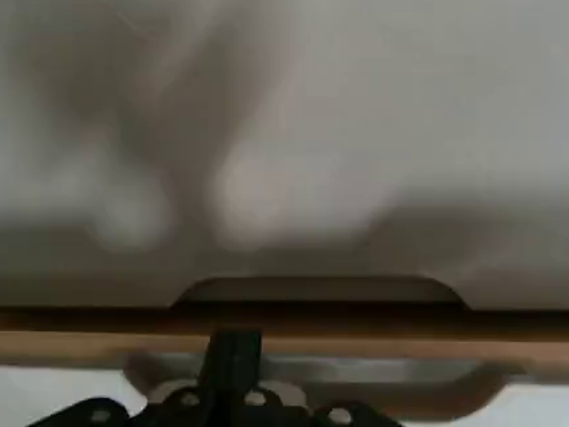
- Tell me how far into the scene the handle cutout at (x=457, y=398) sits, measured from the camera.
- Roughly 0.155 m from the viewpoint.
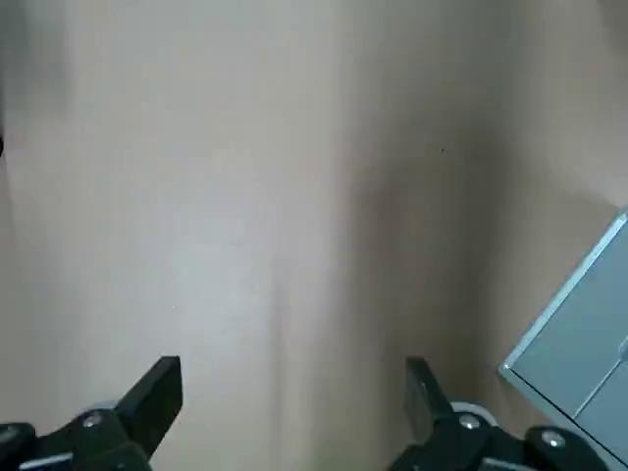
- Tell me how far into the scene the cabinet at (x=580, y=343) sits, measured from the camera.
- Roughly 0.561 m from the viewpoint.
